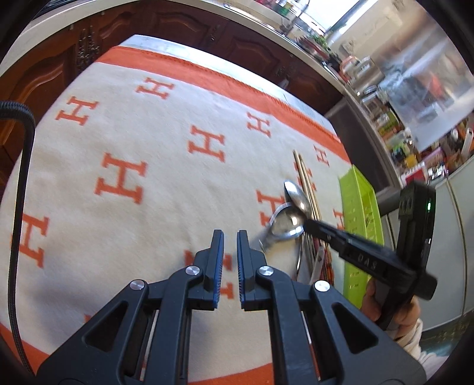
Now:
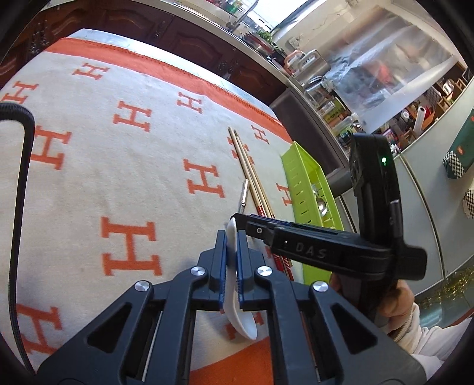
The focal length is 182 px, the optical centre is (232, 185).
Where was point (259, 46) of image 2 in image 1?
[315, 52]
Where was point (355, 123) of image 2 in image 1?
[408, 139]
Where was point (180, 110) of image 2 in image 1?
[251, 135]
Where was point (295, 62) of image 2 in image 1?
[350, 69]
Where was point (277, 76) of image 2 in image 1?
[334, 84]
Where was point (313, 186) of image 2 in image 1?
[365, 211]
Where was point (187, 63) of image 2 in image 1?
[247, 74]
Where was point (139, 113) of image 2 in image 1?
[212, 140]
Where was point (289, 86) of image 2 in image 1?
[345, 94]
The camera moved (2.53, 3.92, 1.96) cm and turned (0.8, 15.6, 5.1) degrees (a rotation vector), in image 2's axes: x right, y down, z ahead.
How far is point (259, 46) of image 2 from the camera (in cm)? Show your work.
Same point in image 1: (315, 52)
Lens distortion: too large to triangulate
Depth ≈ 85.7 cm
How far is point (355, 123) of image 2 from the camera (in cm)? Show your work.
Same point in image 1: (408, 139)
Lens distortion: too large to triangulate
Depth ≈ 81.3 cm
